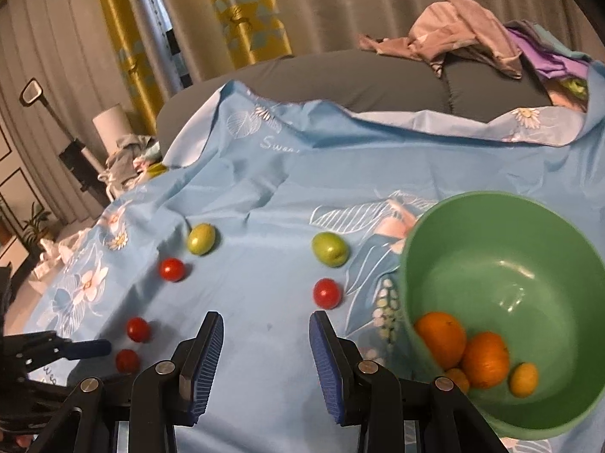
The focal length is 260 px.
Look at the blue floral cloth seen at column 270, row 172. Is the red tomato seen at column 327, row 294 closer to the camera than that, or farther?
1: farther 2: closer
2
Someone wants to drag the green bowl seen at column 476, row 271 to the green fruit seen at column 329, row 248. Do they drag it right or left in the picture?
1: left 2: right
1
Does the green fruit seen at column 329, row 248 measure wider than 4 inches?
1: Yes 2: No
2
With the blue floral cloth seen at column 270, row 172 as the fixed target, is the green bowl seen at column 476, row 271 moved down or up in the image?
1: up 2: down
1
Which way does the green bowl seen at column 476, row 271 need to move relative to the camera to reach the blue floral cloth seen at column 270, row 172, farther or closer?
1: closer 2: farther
2
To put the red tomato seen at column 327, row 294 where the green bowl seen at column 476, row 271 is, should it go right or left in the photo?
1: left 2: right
2
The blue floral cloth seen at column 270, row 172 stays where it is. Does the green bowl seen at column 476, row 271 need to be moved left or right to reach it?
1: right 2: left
2
